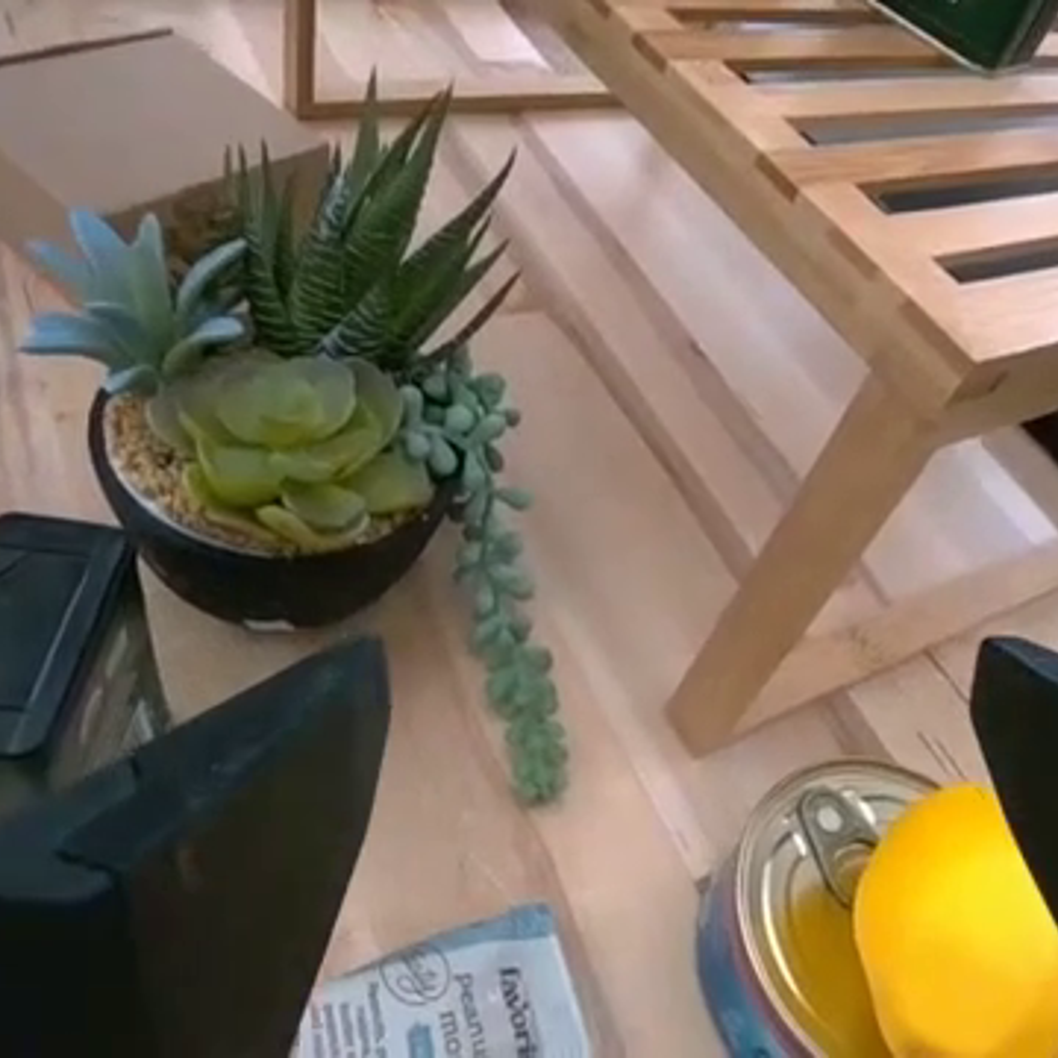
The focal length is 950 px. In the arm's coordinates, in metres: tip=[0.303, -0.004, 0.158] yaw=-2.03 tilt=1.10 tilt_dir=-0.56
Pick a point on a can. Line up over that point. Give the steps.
Can: at (797, 880)
Spot straight below the gripper: (513, 1039)
Error right in the picture ≈ 0.068 m
Error up in the picture ≈ 0.037 m
Picture right, in the arm's axes = (cos(yaw), sin(yaw)) = (cos(-2.03), sin(-2.03)) = (-0.443, -0.896)
Picture up, in the arm's axes = (-sin(yaw), cos(yaw)) = (0.896, -0.443)
Move = error right × picture right + error up × picture up = 0.068 × (-0.443, -0.896) + 0.037 × (0.896, -0.443) = (0.003, -0.077) m
Goal = tip + move = (0.303, -0.004) + (0.003, -0.077) = (0.306, -0.081) m
Length of the move = √(0.003² + (-0.077)²) = 0.077 m
Lined up before moving (within 0.02 m)? 0.077 ≥ 0.02, so no
